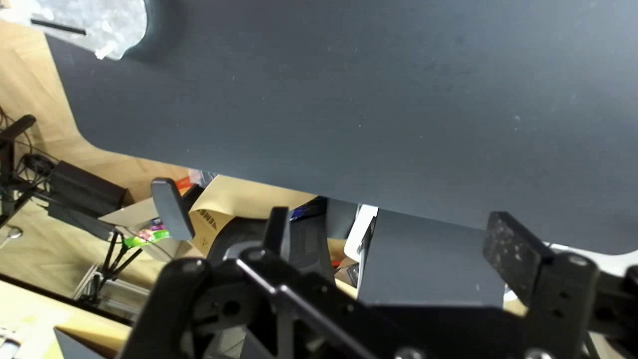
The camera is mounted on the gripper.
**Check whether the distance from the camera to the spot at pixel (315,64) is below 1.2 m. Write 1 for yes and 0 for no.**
1

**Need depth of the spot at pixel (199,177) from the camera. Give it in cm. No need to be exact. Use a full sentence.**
The camera is separated from the spot at pixel (199,177) by 134 cm.

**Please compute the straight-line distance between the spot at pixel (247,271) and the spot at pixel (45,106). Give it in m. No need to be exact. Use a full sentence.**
The distance from the spot at pixel (247,271) to the spot at pixel (45,106) is 2.12 m.

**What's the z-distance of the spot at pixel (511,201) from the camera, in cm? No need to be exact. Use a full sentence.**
The spot at pixel (511,201) lies at roughly 80 cm from the camera.

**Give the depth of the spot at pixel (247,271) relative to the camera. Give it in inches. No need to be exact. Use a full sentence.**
In this image, the depth of the spot at pixel (247,271) is roughly 4 in.

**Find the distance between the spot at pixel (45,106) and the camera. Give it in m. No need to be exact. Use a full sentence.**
The spot at pixel (45,106) appears at a camera distance of 1.75 m.

